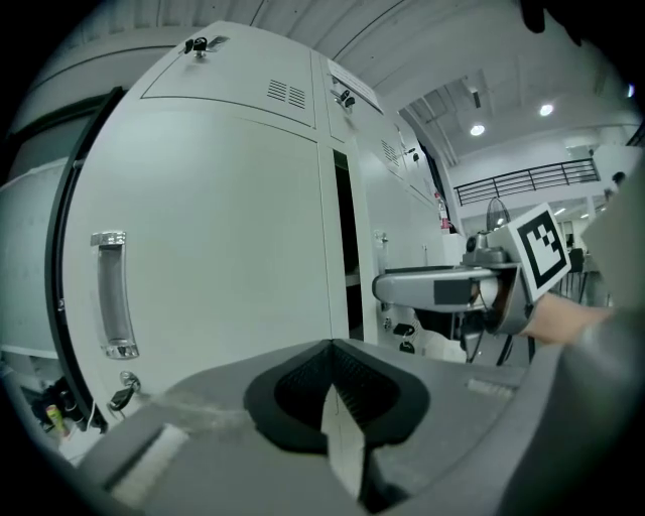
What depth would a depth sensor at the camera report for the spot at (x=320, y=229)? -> 18.2 centimetres
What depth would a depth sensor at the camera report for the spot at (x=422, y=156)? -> 56.7 centimetres
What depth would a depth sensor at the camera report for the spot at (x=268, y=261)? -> 14.2 centimetres
